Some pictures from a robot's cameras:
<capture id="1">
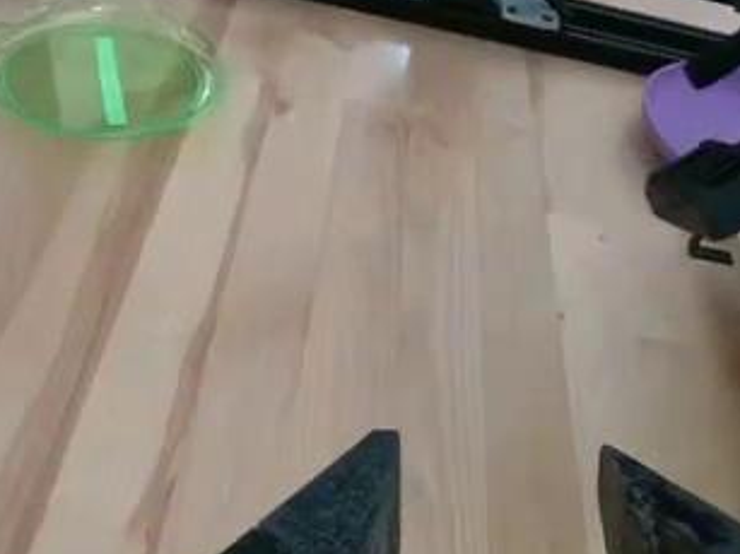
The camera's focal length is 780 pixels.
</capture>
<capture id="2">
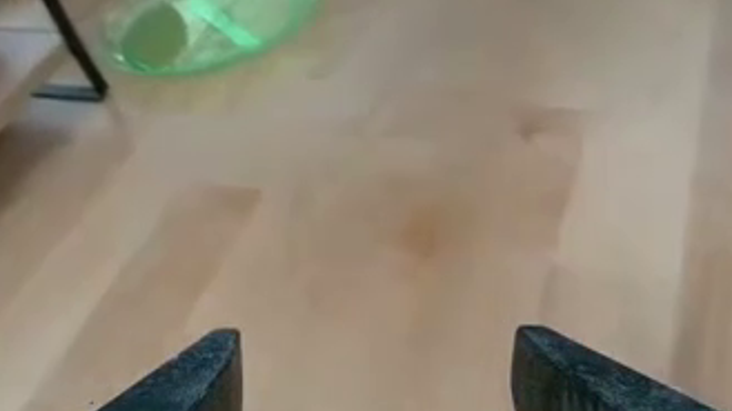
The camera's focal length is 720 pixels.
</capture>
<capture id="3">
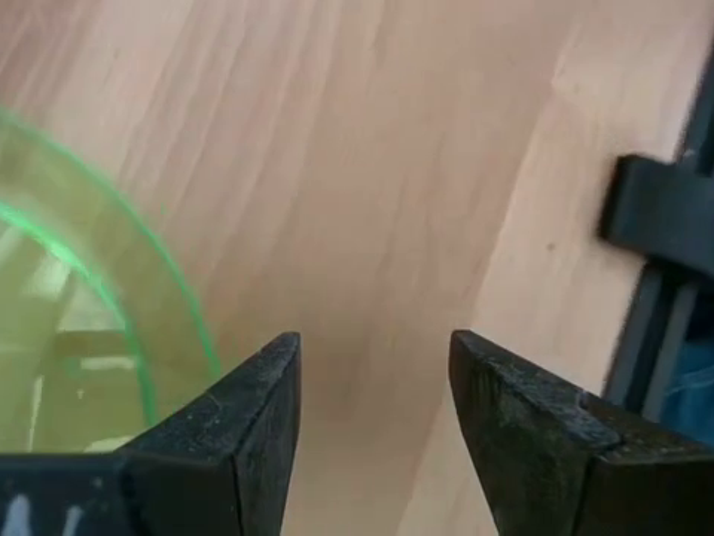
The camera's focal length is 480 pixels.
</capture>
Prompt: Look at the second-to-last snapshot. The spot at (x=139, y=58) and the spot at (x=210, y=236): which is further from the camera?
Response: spot at (x=139, y=58)

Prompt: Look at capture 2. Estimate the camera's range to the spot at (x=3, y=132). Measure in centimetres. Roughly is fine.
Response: 43

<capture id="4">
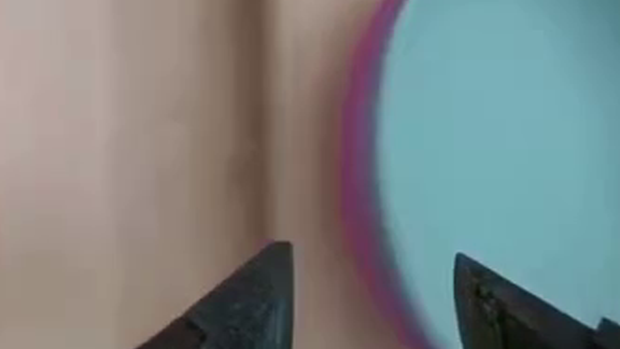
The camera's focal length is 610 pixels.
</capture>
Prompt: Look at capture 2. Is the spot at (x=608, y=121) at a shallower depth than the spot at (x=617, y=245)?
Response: No

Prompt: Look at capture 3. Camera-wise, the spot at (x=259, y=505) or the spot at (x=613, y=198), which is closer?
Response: spot at (x=259, y=505)

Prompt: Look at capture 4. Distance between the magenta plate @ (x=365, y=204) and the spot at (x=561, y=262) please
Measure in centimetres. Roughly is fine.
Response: 10

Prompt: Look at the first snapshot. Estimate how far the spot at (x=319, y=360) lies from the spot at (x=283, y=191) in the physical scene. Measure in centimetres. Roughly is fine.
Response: 13

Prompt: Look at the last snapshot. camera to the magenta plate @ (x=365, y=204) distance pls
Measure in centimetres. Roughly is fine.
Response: 21

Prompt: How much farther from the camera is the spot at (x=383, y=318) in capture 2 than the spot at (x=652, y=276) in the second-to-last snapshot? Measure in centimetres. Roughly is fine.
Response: 15

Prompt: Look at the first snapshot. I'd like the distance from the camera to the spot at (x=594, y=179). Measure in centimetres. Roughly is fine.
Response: 54

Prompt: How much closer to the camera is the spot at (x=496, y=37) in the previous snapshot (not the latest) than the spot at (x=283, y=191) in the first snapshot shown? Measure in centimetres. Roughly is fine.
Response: 34

